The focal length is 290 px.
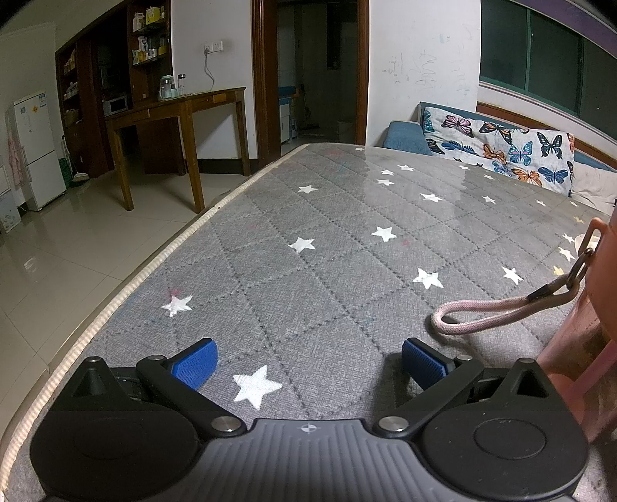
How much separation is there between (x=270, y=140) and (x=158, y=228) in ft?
3.890

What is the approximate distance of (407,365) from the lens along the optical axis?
0.133 m

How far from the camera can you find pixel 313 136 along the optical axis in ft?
11.664

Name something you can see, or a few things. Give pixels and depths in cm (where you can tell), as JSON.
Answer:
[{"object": "grey star-patterned tabletop", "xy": [328, 270], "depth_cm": 22.2}, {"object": "wooden desk", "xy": [181, 112], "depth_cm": 136.7}, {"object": "pink translucent container", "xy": [590, 348]}, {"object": "butterfly-covered sofa", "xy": [501, 147], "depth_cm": 139.1}]

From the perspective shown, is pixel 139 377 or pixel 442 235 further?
pixel 442 235

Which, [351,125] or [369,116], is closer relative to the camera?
[369,116]

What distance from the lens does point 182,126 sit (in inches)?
55.78

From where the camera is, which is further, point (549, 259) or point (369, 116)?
point (369, 116)

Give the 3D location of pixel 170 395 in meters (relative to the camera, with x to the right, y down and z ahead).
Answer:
(-0.042, 0.036, 0.072)

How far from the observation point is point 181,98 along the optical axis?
4.321ft

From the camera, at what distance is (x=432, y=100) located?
1.616m

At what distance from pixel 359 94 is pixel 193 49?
1.511 m

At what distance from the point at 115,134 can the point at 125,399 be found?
221.9cm

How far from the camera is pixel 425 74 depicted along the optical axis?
1.514 meters

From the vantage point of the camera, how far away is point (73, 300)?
1.152 meters

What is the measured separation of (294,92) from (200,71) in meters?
1.438

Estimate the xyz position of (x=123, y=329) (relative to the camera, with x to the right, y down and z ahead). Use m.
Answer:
(-0.134, 0.041, 0.171)

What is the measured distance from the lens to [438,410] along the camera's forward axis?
0.067 meters
